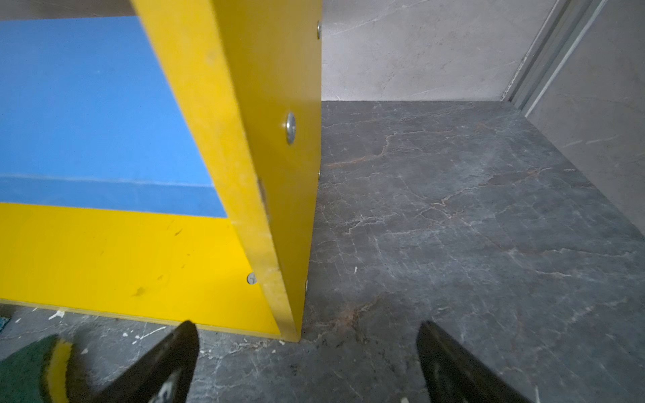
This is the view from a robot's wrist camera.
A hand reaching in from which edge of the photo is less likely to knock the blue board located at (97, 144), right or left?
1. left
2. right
2
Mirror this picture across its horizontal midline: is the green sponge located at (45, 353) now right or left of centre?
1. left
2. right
1
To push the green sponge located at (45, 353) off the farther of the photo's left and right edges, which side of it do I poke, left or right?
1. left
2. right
1
